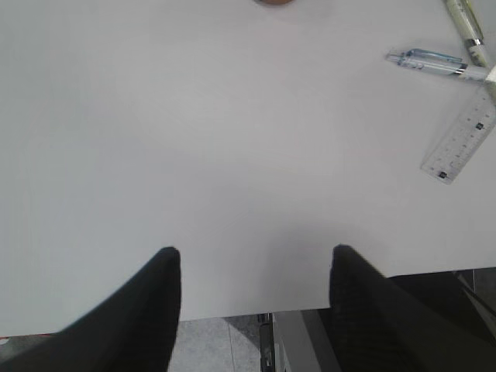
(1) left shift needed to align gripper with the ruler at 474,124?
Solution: no
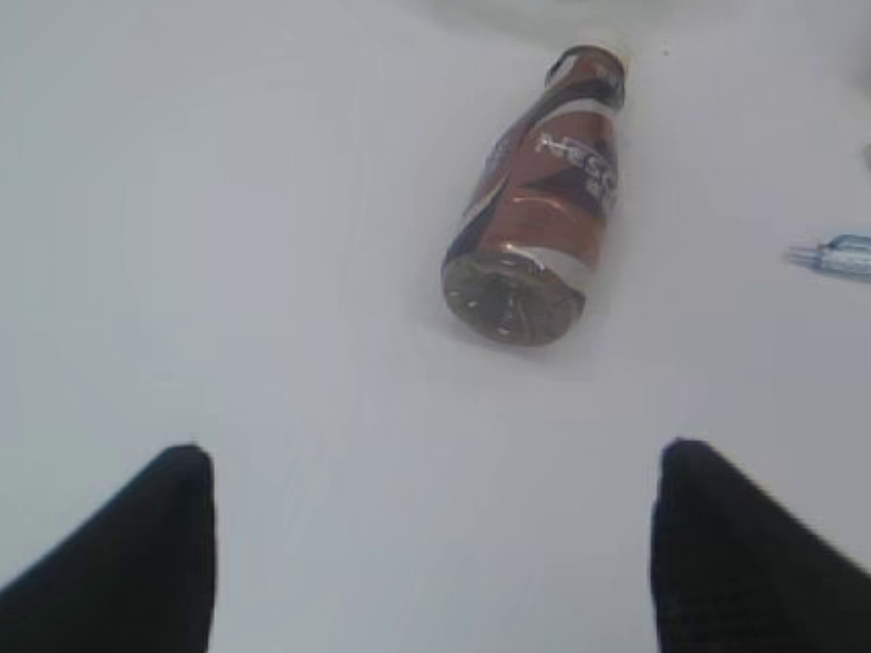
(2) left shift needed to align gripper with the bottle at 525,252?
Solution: no
